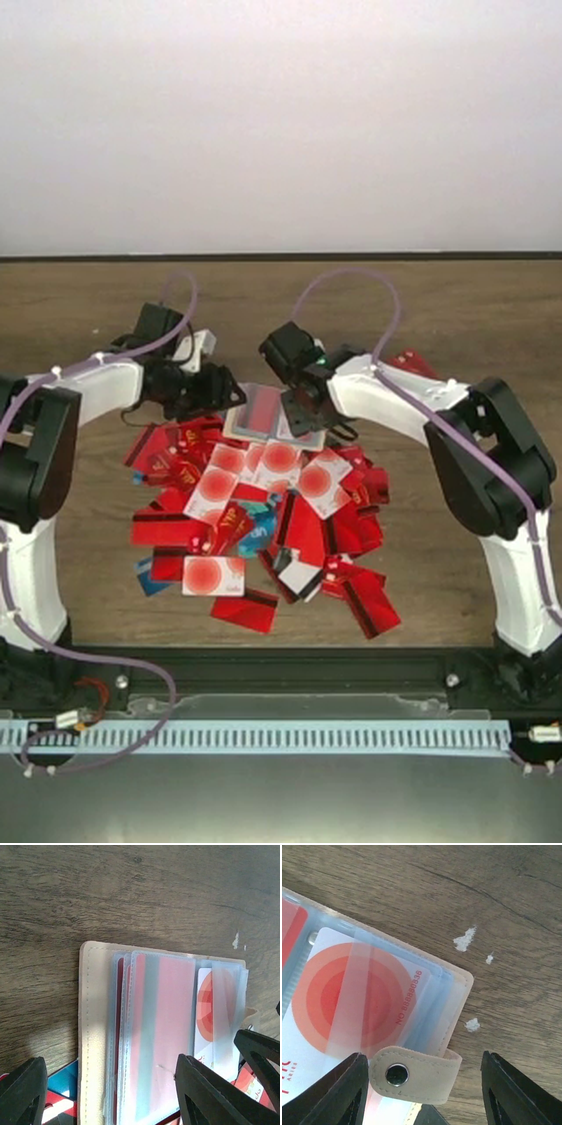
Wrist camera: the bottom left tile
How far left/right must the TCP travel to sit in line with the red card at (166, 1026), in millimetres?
With respect to the gripper tips, the lateral displacement of the red card at (166, 1026) is 31 millimetres right.
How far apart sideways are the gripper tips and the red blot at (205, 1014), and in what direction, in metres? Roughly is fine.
The lateral shift required before the jaws line up with the red blot at (205, 1014) is 0.06 metres right.
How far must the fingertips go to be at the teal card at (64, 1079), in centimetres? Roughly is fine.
The distance separating the teal card at (64, 1079) from the fingertips is 3 centimetres.
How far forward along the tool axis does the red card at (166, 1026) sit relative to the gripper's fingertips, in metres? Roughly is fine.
Projected onto the approach axis, the distance from the fingertips to the red card at (166, 1026) comes to 0.03 metres.
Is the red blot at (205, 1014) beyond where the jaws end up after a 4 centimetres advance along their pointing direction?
yes
